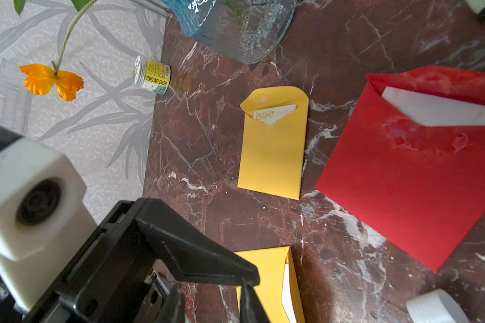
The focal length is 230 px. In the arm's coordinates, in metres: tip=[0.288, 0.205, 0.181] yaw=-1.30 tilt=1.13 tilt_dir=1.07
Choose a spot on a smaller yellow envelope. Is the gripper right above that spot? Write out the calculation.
Smaller yellow envelope: at (273, 148)
Going straight down, the gripper lands at: (390, 257)
Error right in the image: about -0.114 m
Error up in the image: about 0.114 m
Image right, in the arm's axes = (cos(yaw), sin(yaw)) = (cos(-1.30), sin(-1.30)) = (0.267, -0.964)
Image up, in the arm's axes = (-sin(yaw), cos(yaw)) = (0.964, 0.267)
Move = error right * image right + error up * image up = -0.114 * (0.267, -0.964) + 0.114 * (0.964, 0.267) = (0.079, 0.140) m
New position = tip + move = (0.288, 0.205) + (0.079, 0.140) = (0.367, 0.345) m
Length of the move = sqrt(0.079^2 + 0.140^2) = 0.161 m
Lined up (within 0.02 m)? 0.161 >= 0.02, so no
